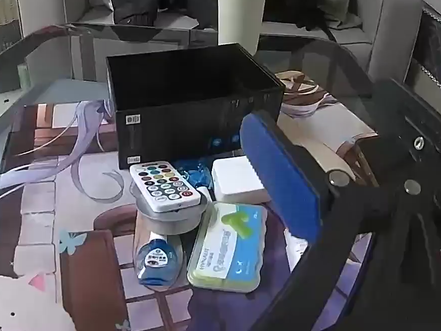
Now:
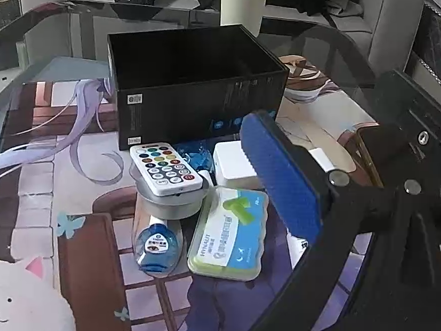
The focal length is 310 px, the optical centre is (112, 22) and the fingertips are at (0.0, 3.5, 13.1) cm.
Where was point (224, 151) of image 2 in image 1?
[222, 168]
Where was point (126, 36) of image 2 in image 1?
[124, 58]
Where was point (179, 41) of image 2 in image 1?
[176, 62]
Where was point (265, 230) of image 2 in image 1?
[264, 243]
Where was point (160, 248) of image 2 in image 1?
[160, 262]
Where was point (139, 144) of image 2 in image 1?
[138, 163]
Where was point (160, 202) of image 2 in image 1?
[160, 218]
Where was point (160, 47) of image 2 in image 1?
[158, 68]
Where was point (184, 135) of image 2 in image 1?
[182, 153]
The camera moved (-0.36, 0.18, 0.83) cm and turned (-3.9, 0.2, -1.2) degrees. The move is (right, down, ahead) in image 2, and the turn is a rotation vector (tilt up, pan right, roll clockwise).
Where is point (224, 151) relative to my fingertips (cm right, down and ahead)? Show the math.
In image 1: (222, 168)
Lens distortion: too large to triangulate
Depth by eye: about 24.8 cm
Right of the camera: about 10.1 cm
Down from the camera: about 11.6 cm
Offset = (right, down, depth) - fingertips = (10.1, 11.6, 24.8) - (0.0, 3.5, 13.1) = (10.1, 8.1, 11.7) cm
Between the fingers? no
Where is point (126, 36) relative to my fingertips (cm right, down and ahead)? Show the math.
In image 1: (124, 58)
Lens distortion: small
Without the rotation = (124, 58) rotated by (3.9, -0.2, 1.2) degrees = (122, 37)
Parallax in x = 122 - 126 = -4 px, too small to triangulate
Depth by eye: about 36.3 cm
Right of the camera = (x - centre x) * depth / focal length = (126 - 112) * 36.3 / 310 = 1.6 cm
Down from the camera = (y - centre y) * depth / focal length = (36 - 22) * 36.3 / 310 = 1.6 cm
Offset = (right, down, depth) - fingertips = (1.6, 1.6, 36.3) - (0.0, 3.5, 13.1) = (1.6, -1.9, 23.2) cm
Between the fingers? no
